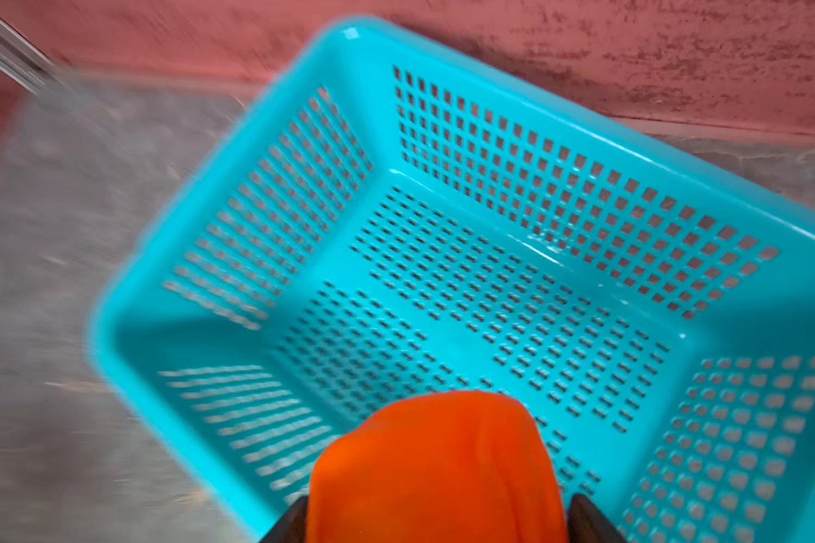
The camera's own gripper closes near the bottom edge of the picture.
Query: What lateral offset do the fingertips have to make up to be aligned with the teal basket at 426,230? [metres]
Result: 0.011 metres to the left.
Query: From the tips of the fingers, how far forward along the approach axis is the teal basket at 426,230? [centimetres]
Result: About 25.6 centimetres.
